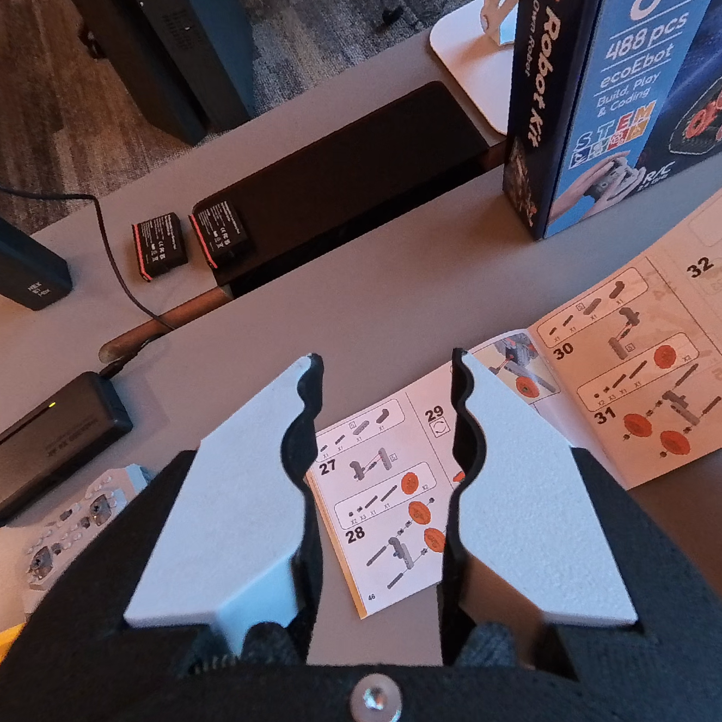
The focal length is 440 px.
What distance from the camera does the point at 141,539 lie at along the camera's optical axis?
75 mm

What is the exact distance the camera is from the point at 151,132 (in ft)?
5.36

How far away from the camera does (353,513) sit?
11.36 inches

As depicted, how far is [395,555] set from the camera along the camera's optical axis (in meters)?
0.27

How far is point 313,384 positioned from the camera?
0.408 ft

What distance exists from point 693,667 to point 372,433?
0.26 meters

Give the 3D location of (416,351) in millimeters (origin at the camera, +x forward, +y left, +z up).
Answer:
(322, -43, 5)

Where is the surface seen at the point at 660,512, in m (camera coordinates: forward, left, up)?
(0.244, -0.181, -0.092)

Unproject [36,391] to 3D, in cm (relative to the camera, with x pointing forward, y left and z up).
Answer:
(39.5, 27.4, -2.9)

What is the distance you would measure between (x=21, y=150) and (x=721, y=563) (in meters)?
2.27

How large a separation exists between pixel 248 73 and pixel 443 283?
1.56m

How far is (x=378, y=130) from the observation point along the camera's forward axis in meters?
0.41

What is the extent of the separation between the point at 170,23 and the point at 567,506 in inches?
61.38

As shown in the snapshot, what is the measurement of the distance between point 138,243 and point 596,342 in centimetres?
38.3

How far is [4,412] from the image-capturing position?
39.5cm

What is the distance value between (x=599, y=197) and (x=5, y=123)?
2.29 metres

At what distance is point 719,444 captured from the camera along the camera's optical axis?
0.790ft

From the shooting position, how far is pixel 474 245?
342mm
